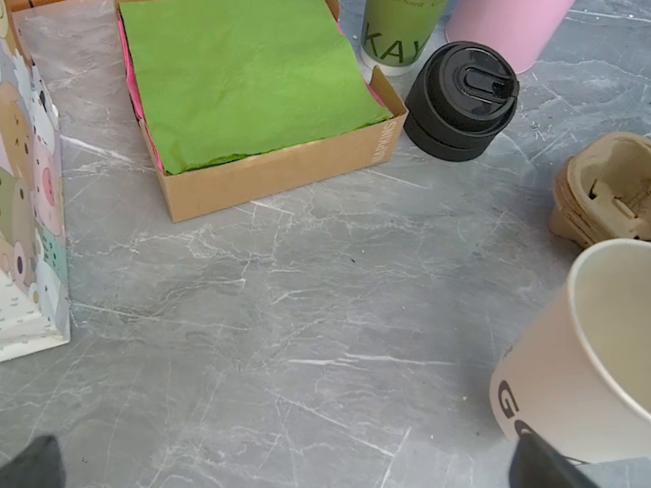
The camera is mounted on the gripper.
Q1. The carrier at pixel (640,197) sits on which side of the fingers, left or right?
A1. Right, that's it.

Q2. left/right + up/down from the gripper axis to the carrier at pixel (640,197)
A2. It's 0.294 metres right and 0.082 metres down in the gripper's frame.

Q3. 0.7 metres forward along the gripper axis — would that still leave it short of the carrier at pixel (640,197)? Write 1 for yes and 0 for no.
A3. 0

